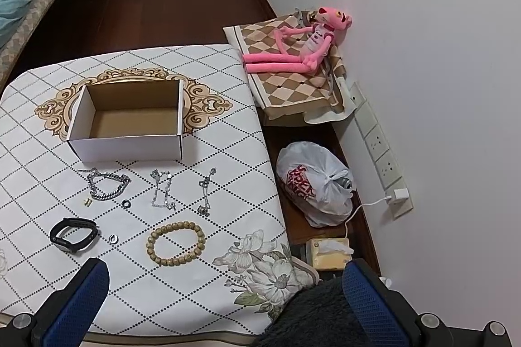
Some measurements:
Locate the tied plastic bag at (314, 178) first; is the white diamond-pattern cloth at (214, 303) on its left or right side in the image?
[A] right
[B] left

B

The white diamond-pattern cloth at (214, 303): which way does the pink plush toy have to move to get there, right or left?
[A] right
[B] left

B

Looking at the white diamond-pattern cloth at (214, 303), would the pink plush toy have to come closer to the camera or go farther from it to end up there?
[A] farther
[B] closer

B

